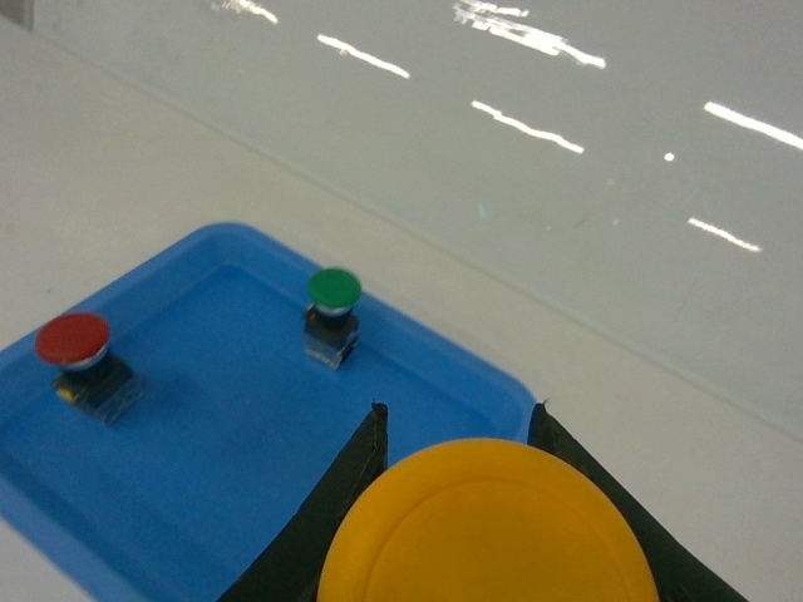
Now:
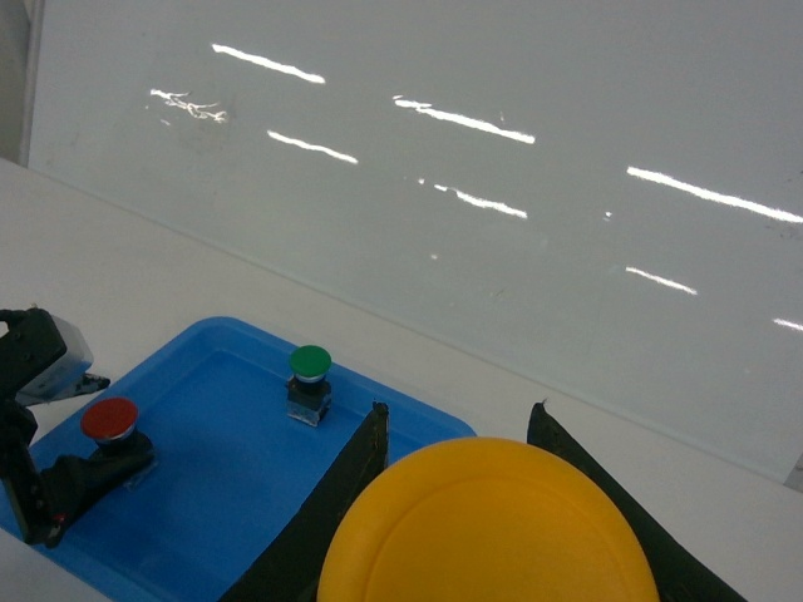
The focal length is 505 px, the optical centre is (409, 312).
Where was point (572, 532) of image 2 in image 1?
on the gripper
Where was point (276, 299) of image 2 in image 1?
[303, 208]
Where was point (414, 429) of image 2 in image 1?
[456, 383]
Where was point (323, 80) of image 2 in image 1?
out of view
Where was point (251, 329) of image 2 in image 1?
[268, 241]
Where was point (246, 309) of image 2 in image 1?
[267, 216]
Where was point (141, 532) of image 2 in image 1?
[114, 479]
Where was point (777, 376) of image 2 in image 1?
out of view
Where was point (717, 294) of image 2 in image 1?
out of view
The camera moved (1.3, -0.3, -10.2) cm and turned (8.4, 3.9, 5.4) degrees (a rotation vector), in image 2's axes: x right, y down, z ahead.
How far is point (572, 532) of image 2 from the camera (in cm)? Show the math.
In image 1: it moves with the camera, so can't triangulate
Estimated depth ≈ 6.2 cm
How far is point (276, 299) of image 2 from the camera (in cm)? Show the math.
In image 1: (303, 208)
Lens distortion: small
Without the rotation = (303, 208) rotated by (-8.4, -3.9, -5.4) degrees = (263, 294)
Shift in x = 263 - 276 = -13 px
Pixels from centre = 263 - 409 = -146 px
Depth = (focal length × move right - pixels from centre × move ahead) / shift = (505 × 1.3 - (-146) × (-10.2)) / (-13) = (656.5 - 1489.2) / (-13) = -832.7 / (-13) = 64.1 cm
